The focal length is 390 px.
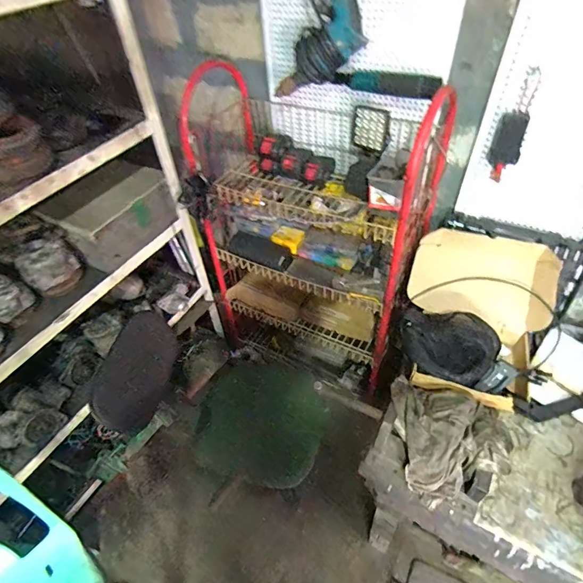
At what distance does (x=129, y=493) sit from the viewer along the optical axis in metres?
1.41

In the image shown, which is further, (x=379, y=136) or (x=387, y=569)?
(x=387, y=569)

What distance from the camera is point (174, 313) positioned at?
1.41 meters

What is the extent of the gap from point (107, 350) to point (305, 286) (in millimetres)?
658

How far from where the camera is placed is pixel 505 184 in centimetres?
103.5

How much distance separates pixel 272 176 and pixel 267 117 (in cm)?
18.8

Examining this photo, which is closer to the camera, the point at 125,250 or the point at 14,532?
the point at 125,250

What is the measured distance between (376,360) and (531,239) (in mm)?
615

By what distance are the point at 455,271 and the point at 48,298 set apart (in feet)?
3.69

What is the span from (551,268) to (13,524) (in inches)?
71.44

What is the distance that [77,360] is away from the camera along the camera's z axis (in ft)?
3.93

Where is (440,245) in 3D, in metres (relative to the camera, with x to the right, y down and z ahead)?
(0.439, -0.136, 1.162)

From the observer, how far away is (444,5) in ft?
2.83

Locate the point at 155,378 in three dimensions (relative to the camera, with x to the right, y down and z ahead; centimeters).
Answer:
(-50.3, 32.2, 145.6)

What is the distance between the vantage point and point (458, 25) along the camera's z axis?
881 millimetres

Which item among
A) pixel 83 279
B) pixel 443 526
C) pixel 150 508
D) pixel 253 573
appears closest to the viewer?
pixel 443 526

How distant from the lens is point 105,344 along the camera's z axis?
1233 millimetres

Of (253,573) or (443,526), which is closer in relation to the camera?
(443,526)

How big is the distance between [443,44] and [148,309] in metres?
1.12

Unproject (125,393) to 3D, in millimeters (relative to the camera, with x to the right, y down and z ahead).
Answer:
(-576, 355, 1364)

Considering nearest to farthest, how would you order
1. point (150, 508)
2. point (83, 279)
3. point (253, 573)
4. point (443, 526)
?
1. point (443, 526)
2. point (83, 279)
3. point (253, 573)
4. point (150, 508)

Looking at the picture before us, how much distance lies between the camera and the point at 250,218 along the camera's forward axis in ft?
4.56

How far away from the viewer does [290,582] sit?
4.076 feet
